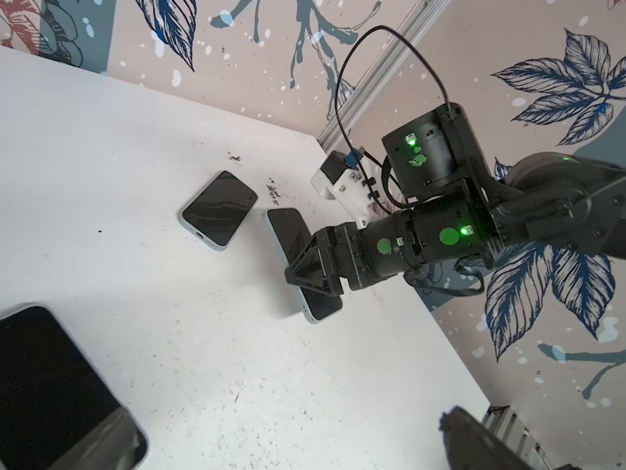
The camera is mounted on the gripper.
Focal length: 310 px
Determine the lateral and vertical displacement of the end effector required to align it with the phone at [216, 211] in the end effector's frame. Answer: left: 101 mm, down: 75 mm
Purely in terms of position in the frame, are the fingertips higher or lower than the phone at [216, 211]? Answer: lower
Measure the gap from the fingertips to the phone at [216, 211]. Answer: 381 mm
